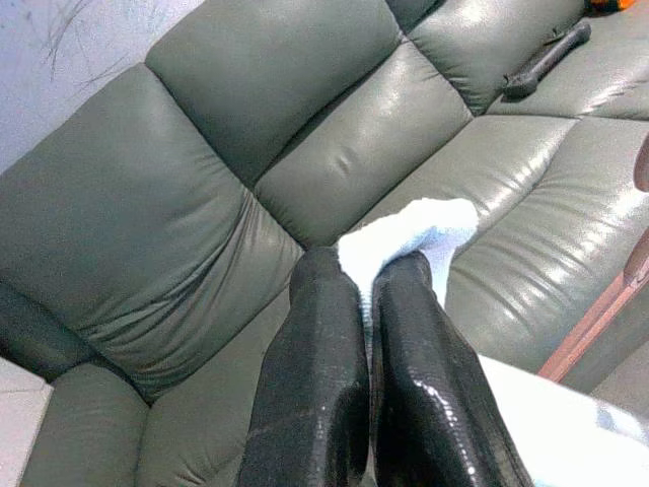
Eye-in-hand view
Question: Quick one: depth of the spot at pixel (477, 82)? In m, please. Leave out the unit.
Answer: 0.996

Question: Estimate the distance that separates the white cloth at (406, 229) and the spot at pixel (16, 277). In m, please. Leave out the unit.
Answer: 1.048

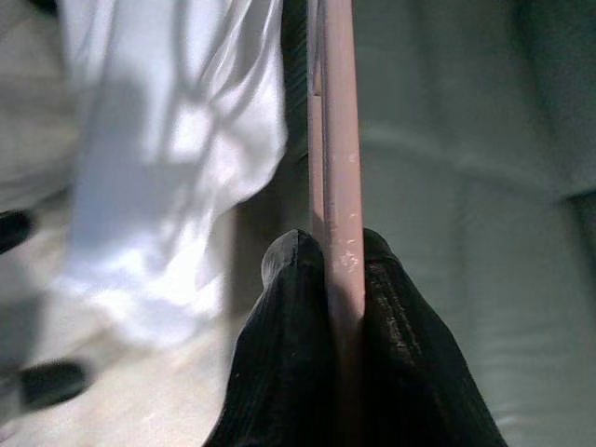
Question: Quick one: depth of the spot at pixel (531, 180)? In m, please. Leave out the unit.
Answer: 0.769

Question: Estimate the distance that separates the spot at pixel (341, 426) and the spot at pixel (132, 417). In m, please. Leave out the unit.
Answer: 0.724

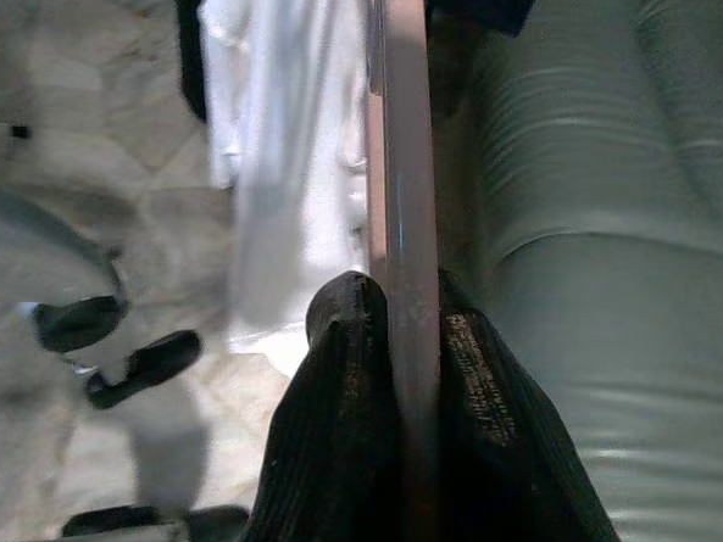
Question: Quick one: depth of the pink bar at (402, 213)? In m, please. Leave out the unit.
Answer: 0.070

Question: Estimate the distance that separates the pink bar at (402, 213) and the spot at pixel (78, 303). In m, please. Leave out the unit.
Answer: 0.504

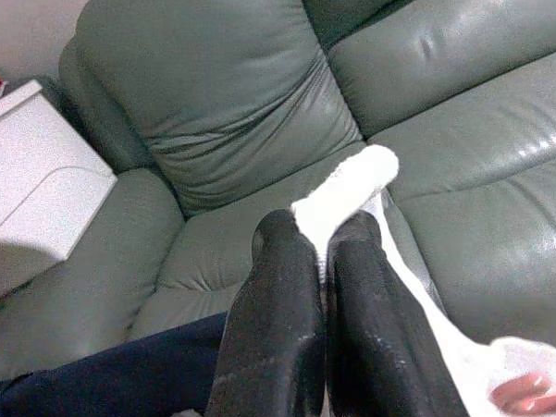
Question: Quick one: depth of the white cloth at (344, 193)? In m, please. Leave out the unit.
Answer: 0.090

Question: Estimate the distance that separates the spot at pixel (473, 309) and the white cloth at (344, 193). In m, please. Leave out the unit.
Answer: 0.483

